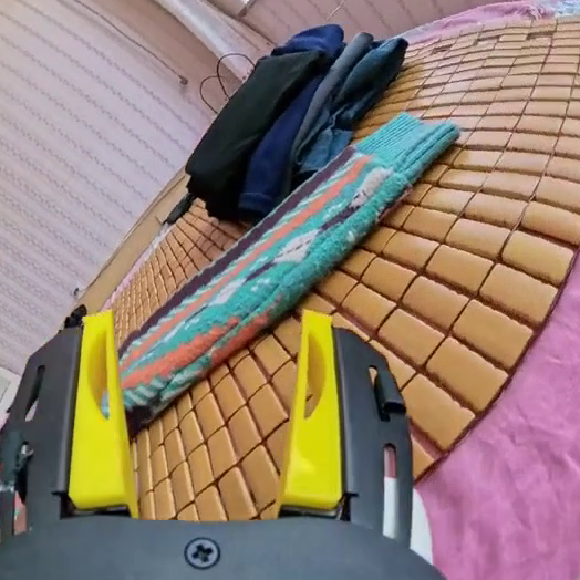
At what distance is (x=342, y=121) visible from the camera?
461mm

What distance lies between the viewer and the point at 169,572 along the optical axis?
3.3 centimetres

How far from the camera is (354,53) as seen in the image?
1.434 feet

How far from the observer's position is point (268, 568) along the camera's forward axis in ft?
0.124

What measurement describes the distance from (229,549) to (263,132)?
0.490 m

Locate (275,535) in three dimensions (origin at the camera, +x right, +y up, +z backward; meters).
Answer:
(0.000, -0.041, -0.043)

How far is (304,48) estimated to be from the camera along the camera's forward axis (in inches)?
17.58

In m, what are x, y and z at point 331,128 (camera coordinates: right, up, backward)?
(0.074, 0.246, -0.453)

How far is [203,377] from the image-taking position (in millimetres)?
282

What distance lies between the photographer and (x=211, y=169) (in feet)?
1.525

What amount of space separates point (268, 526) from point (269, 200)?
0.439m

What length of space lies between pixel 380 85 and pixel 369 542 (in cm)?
60.7

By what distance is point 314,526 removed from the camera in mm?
45

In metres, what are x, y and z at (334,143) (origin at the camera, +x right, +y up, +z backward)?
(0.075, 0.218, -0.446)

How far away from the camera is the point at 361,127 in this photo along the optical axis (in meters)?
0.462

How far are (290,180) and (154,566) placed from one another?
460 mm
